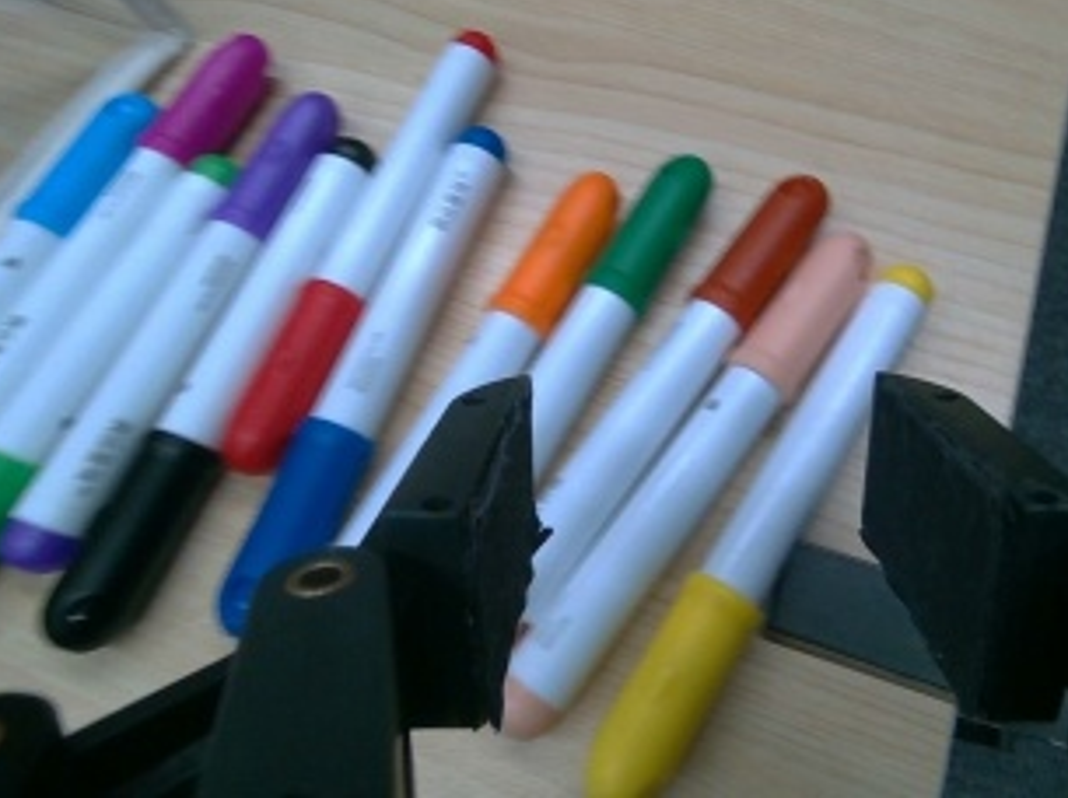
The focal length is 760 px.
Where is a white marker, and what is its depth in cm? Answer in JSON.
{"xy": [562, 649], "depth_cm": 15.3}
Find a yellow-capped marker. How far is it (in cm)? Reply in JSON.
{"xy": [670, 691], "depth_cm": 14.9}
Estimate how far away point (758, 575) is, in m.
0.158
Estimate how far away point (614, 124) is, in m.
0.220
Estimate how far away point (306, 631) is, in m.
0.061
